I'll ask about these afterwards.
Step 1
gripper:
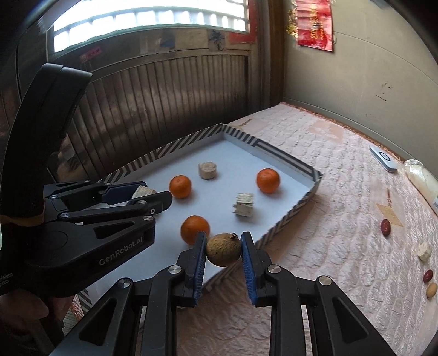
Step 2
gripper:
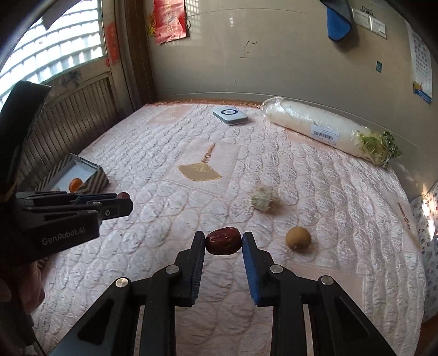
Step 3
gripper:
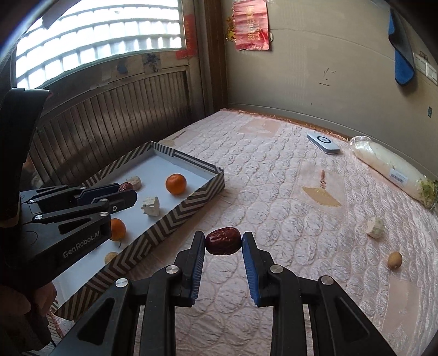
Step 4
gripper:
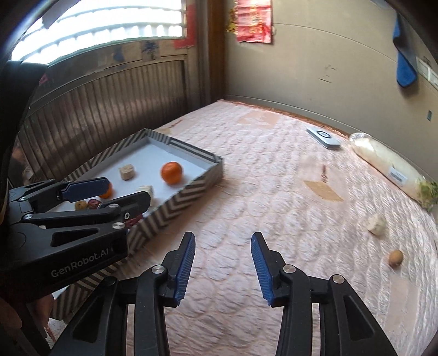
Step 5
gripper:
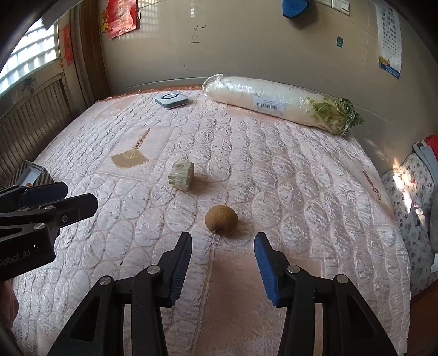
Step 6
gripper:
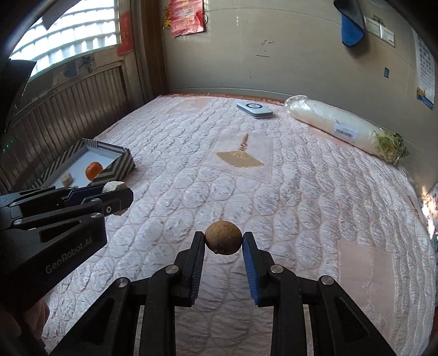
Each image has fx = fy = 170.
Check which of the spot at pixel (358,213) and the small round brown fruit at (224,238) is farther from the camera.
the spot at pixel (358,213)
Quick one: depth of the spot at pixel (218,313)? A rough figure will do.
around 12 cm
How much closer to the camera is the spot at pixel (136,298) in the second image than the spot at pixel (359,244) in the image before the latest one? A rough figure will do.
7 cm
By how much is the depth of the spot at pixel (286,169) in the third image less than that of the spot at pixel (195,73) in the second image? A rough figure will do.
29 cm
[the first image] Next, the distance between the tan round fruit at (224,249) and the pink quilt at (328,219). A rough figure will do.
around 17 cm
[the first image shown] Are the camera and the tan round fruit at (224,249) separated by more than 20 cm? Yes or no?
no
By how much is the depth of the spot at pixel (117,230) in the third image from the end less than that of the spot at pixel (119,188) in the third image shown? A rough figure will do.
9 cm
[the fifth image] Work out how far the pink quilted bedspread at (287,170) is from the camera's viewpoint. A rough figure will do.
around 20 cm
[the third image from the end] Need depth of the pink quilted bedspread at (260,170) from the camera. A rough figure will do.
around 28 cm
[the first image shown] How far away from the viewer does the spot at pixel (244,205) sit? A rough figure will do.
around 19 cm
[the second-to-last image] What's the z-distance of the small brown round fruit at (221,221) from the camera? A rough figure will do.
around 14 cm
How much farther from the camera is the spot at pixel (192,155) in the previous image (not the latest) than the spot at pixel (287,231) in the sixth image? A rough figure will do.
5 cm
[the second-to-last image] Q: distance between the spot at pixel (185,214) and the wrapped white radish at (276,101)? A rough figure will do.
around 25 cm
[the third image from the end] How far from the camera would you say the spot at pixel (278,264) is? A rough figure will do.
around 8 cm
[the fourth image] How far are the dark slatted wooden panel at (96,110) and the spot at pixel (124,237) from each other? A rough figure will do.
around 46 cm
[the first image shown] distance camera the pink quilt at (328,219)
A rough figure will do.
around 19 cm
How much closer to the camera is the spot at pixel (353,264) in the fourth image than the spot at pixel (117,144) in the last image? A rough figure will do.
17 cm
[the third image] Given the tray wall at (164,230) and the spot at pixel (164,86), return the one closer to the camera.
the tray wall at (164,230)
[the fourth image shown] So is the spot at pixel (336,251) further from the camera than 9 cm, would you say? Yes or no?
yes
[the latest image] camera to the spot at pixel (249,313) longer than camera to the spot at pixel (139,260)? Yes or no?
no
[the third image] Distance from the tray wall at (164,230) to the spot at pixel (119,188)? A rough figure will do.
around 8 cm
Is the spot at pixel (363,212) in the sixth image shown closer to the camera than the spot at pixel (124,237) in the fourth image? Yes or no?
no
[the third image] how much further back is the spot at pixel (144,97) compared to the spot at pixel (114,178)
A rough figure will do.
around 13 cm
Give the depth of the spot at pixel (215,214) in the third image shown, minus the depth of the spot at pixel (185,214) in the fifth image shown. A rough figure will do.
7 cm
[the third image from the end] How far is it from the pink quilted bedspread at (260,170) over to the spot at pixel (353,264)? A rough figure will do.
around 21 cm
